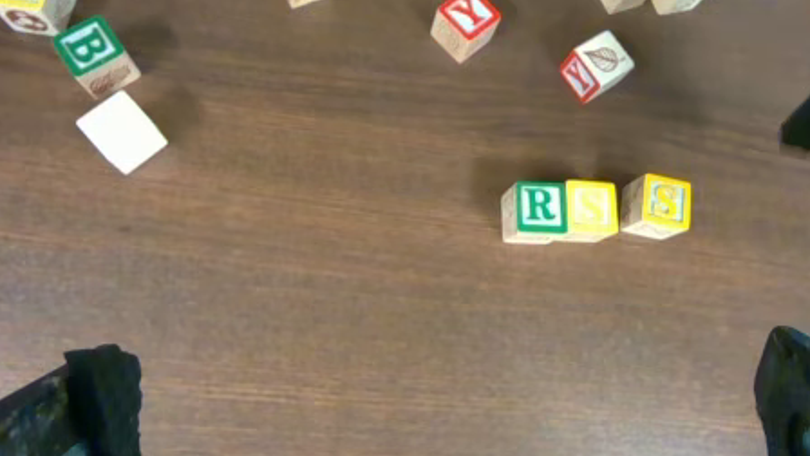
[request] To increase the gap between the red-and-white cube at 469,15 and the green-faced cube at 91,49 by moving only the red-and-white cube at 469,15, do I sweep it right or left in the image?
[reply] right
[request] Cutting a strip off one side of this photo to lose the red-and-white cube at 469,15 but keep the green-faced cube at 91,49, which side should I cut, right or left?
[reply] right
